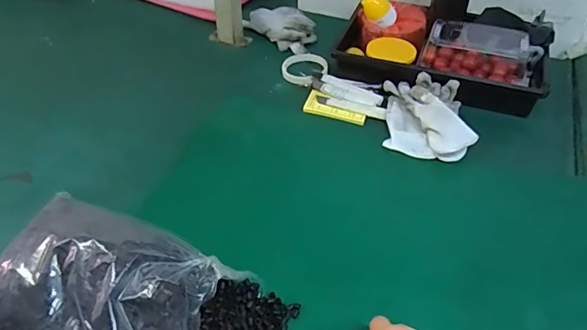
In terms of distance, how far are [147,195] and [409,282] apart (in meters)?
0.360

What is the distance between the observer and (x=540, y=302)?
0.507m

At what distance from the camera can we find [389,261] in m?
0.554

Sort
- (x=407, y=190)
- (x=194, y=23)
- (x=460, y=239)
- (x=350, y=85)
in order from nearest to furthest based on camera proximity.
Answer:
1. (x=460, y=239)
2. (x=407, y=190)
3. (x=350, y=85)
4. (x=194, y=23)

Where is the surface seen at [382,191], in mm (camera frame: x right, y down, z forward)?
(124, 38, 637)

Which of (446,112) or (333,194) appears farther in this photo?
(446,112)

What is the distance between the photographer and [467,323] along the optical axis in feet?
1.626

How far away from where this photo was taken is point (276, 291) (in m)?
0.531

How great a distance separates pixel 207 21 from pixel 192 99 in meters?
0.312

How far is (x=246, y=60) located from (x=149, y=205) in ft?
1.373

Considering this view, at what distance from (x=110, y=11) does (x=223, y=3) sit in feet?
1.069

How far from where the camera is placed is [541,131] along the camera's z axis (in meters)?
0.748

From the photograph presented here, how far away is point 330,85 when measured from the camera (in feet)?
2.693

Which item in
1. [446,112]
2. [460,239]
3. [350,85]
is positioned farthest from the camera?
[350,85]

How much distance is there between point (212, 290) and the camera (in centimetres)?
44.4

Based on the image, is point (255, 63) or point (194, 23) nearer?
point (255, 63)

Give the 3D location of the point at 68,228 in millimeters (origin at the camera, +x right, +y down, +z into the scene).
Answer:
(-254, 71, 514)

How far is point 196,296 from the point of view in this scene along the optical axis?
436 mm

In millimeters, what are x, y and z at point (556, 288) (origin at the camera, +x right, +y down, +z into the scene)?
(300, 141, 521)

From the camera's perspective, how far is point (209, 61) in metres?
0.896

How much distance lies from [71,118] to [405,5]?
670 mm

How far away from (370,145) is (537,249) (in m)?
0.277

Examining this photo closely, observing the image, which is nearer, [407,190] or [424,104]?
[407,190]
